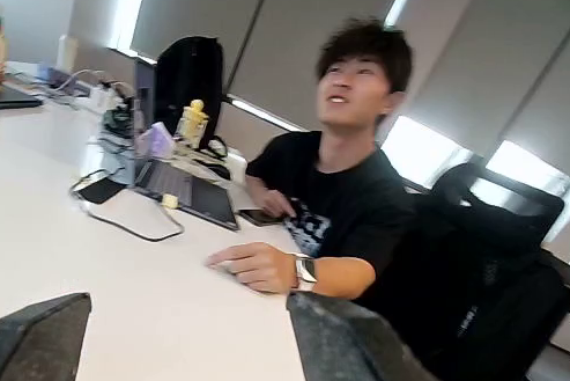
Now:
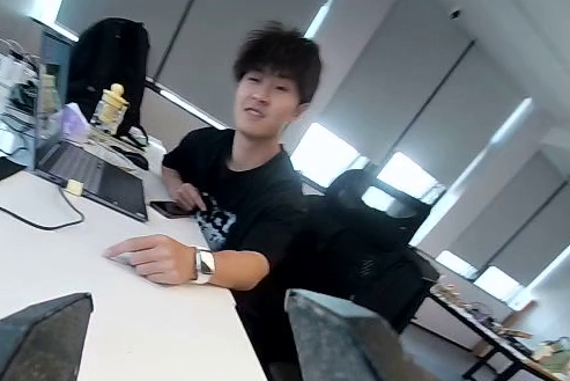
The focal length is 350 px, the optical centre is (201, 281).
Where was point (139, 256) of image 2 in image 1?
[240, 264]
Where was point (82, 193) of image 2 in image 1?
[178, 206]
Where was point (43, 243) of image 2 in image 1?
[150, 254]
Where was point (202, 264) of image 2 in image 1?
[303, 272]
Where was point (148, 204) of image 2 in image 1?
[236, 213]
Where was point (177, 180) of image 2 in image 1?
[262, 187]
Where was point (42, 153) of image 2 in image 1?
[138, 171]
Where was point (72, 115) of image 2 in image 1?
[158, 134]
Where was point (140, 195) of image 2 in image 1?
[227, 204]
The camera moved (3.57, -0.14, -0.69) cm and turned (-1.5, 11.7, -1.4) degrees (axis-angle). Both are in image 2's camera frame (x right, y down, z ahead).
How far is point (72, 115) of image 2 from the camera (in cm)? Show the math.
Match in image 1: (158, 134)
Lens distortion: small
With the camera's turn undone = (158, 134) rotated by (1.5, -11.7, 1.4) degrees = (86, 114)
Parallax in x = 86 - 72 = 14 px
Pixels from centre = 86 - 201 = -115 px
Depth = (focal length * move right - pixels from centre * move ahead) / parallax = (350 * 3.57 - (-115) * (-0.69)) / 14 = (1249.5 - 79.35) / 14 = 1170.15 / 14 = 83.6 cm
